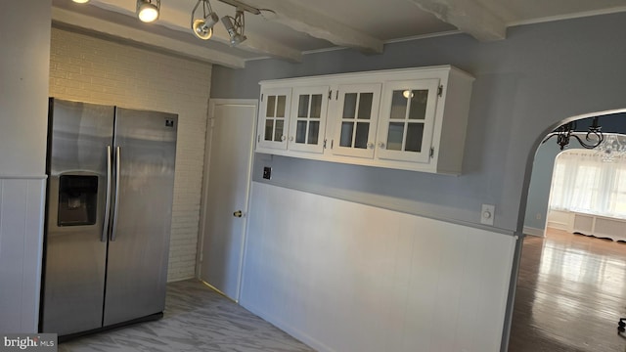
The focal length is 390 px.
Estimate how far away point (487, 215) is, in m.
2.25
